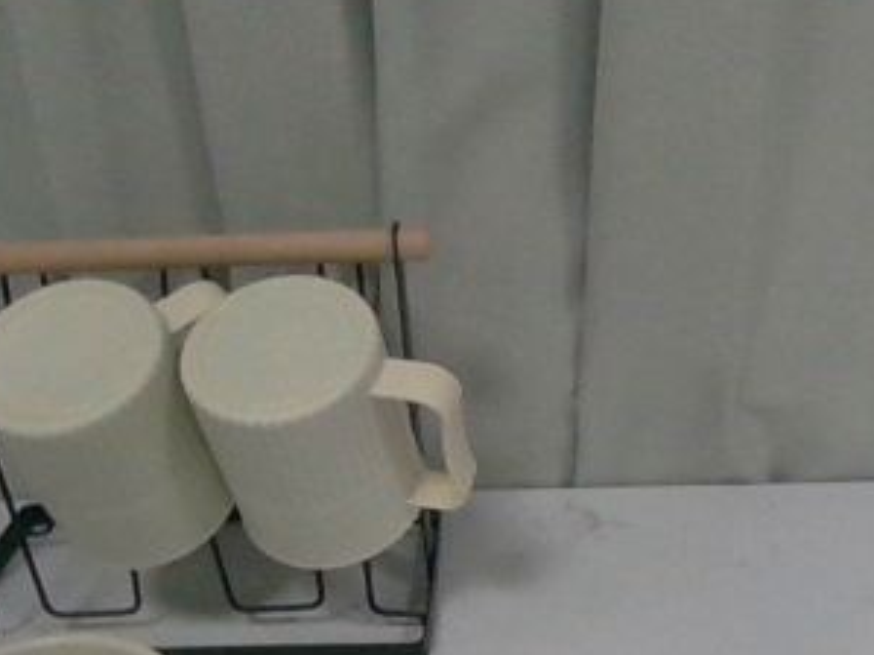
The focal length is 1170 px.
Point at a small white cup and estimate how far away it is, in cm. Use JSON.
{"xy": [71, 372], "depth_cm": 41.9}
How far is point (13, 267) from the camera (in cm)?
46.3
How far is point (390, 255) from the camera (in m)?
0.468
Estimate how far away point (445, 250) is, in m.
0.554
